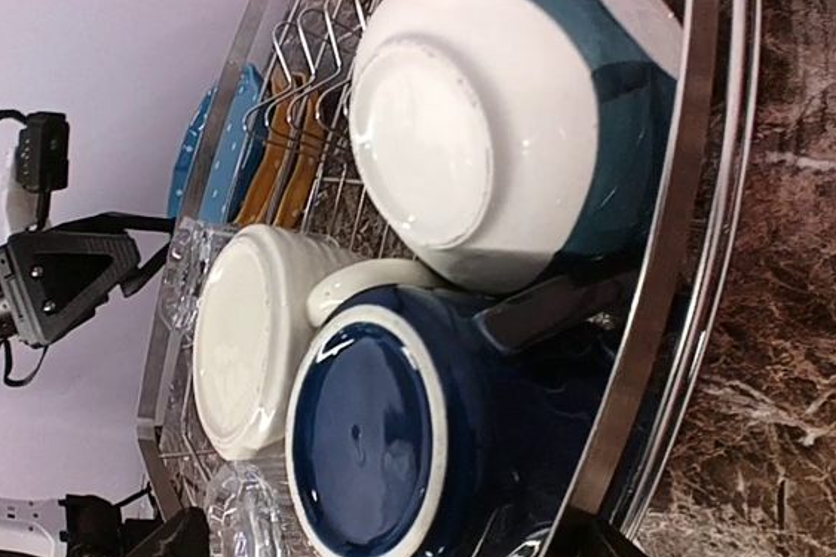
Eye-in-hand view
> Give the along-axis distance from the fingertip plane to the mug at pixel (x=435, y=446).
14 millimetres.
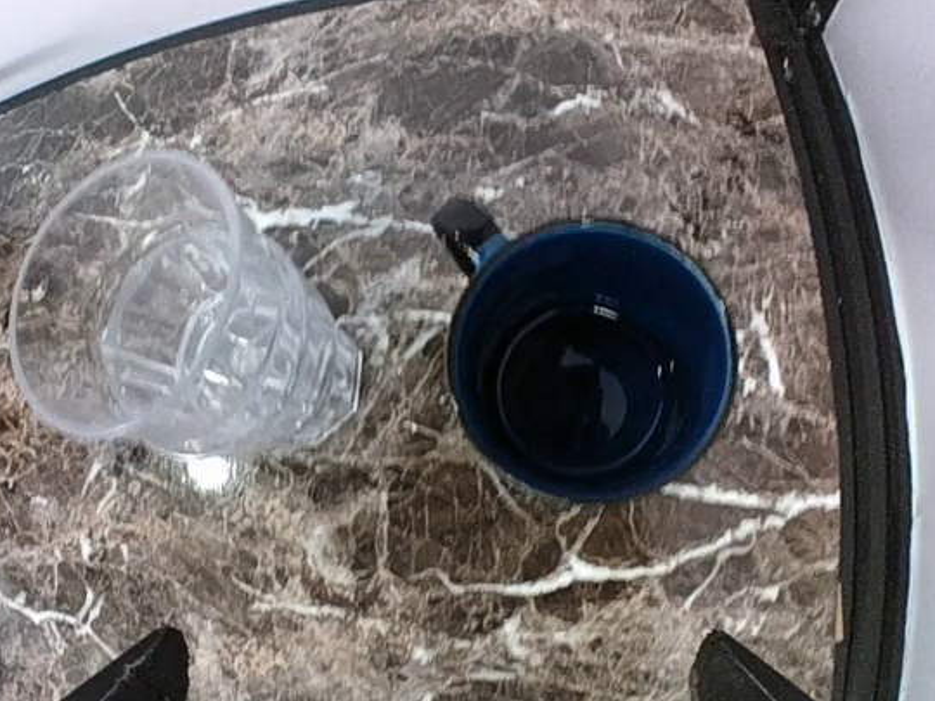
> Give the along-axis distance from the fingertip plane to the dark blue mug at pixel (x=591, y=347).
170 millimetres.
